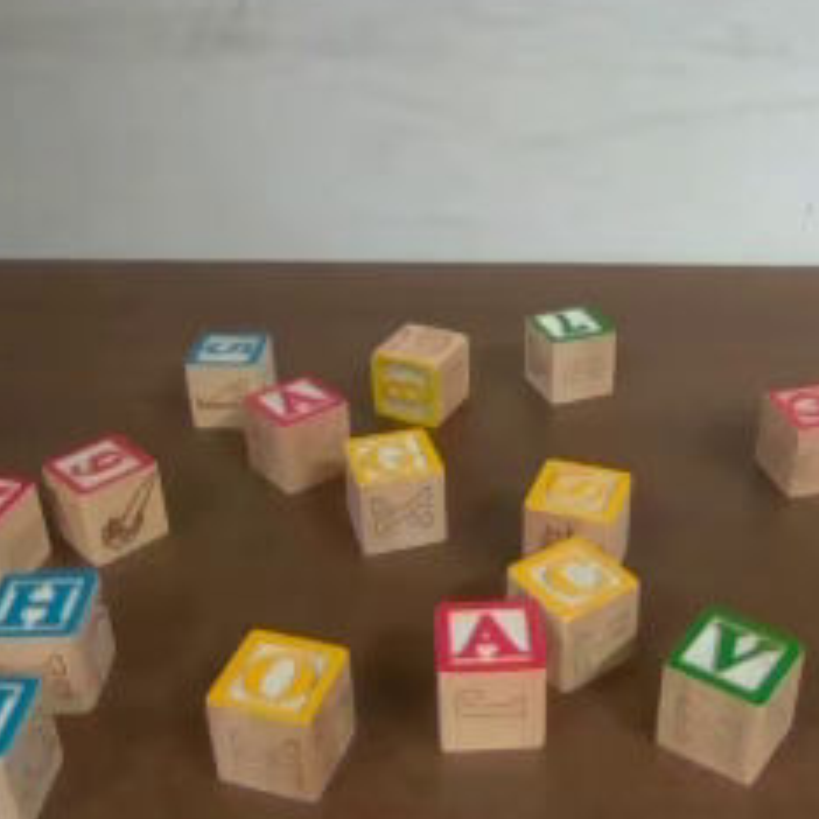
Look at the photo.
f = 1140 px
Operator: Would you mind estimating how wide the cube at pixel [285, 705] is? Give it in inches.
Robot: roughly 1.6 in
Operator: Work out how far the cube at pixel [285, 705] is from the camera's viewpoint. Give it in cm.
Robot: roughly 29.7 cm
